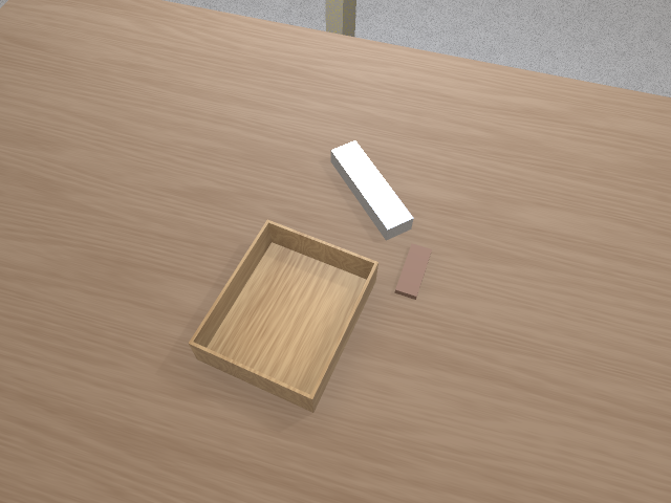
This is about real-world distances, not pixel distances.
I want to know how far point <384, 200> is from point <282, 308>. about 6.9 inches
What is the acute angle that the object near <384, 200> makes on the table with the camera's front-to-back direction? about 29 deg
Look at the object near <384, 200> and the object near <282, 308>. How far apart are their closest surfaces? about 2.2 inches
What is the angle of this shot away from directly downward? about 32 deg
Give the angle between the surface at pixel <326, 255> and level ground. about 90 deg
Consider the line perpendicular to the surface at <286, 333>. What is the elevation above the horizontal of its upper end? about 90 deg
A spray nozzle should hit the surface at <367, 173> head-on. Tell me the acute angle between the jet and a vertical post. about 0 deg
